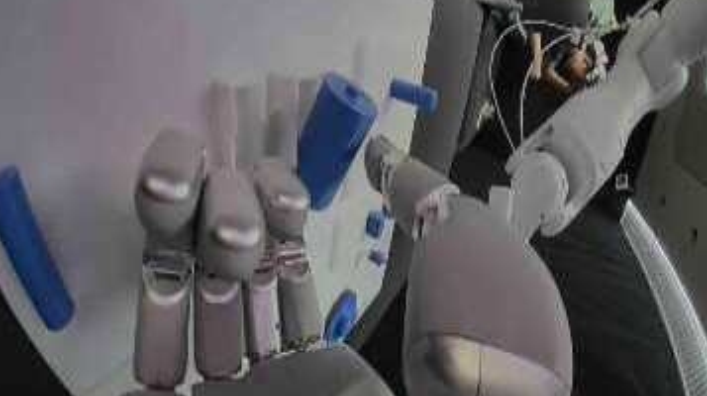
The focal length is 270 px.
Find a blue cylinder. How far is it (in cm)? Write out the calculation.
Position in the image: (333, 135)
Endpoints: (302, 130), (355, 156)
Span in pixels = √((355 − 302)² + (156 − 130)²) = 59 px
Real span ≈ 3.4 cm
Distance = focal length × real span / span in pixels = 270 × 3.4 / 59 = 15.6 cm
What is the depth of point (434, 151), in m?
0.481
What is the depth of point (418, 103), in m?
0.221
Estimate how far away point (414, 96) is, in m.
0.220
